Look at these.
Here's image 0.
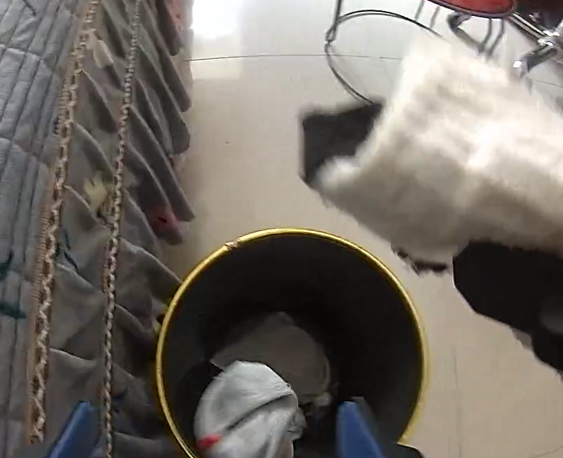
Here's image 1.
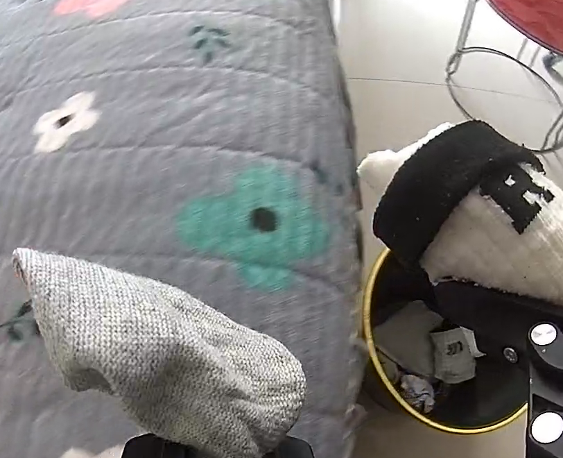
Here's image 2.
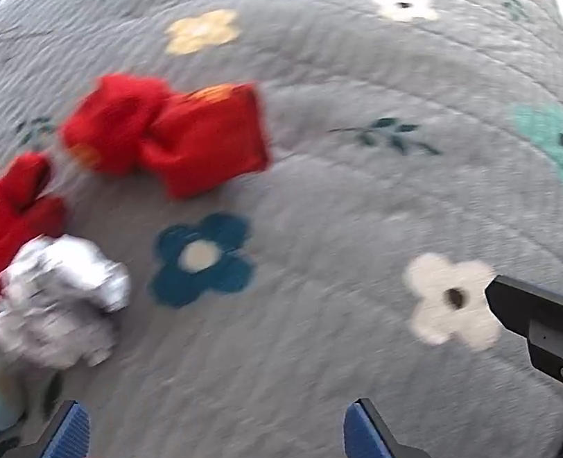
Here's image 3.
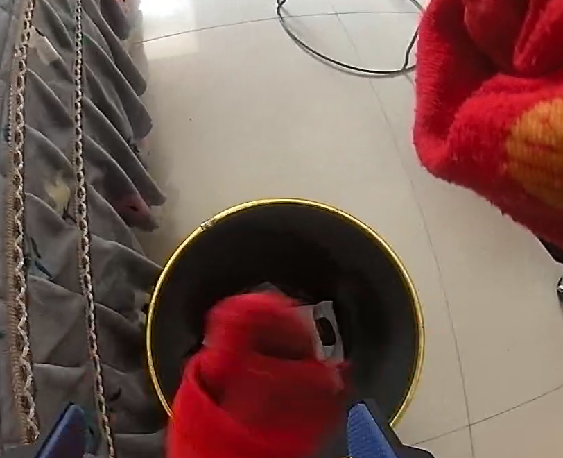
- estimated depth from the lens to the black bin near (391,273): 0.392 m
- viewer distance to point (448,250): 0.658 m
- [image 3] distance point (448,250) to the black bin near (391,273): 0.314 m
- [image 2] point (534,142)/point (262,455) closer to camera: point (262,455)
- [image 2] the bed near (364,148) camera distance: 0.239 m
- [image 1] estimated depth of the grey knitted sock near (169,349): 0.074 m
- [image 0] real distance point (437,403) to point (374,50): 0.686 m
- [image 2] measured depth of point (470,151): 0.237 m
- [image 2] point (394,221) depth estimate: 0.216 m
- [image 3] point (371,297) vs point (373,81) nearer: point (371,297)
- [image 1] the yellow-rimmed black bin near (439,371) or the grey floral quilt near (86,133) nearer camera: the grey floral quilt
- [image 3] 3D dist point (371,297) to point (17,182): 0.369 m
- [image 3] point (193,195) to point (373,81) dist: 0.392 m
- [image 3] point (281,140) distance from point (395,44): 0.345 m
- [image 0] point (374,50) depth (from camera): 0.846 m
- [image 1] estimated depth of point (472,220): 0.105 m
